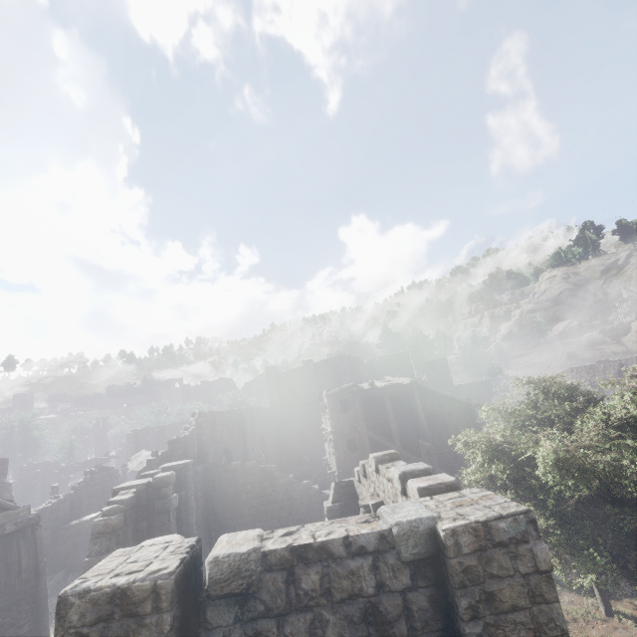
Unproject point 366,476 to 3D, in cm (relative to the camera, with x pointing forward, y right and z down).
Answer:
(1059, 160, 524)

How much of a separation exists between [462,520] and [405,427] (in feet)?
75.1

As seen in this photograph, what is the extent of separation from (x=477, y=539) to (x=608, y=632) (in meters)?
12.6

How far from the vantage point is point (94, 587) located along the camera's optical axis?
3.75m

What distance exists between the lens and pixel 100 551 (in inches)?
415

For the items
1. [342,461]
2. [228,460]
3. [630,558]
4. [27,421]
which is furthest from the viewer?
[27,421]

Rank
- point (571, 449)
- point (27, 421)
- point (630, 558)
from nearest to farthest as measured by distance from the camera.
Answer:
point (571, 449), point (630, 558), point (27, 421)

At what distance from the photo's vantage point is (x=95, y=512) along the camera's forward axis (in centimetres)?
2406

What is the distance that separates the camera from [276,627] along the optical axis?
3971mm

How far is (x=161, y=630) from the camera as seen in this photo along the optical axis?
12.0 ft

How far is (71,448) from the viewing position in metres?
47.1

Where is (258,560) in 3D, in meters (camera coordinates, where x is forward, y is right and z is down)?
(4.13, -0.78, 3.14)

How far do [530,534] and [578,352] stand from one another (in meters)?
87.5

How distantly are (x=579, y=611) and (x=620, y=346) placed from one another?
7440 cm

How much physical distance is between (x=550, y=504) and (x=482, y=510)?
19.0 feet

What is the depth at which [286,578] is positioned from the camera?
413 centimetres

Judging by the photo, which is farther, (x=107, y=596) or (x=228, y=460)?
(x=228, y=460)

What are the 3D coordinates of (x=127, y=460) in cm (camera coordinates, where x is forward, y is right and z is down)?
(4131, -2472, 1840)

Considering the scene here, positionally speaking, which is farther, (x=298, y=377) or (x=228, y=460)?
(x=298, y=377)

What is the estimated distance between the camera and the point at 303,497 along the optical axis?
21.6m

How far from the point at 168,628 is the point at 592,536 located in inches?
412

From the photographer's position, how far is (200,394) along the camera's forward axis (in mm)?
66188

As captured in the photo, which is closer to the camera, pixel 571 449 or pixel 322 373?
pixel 571 449
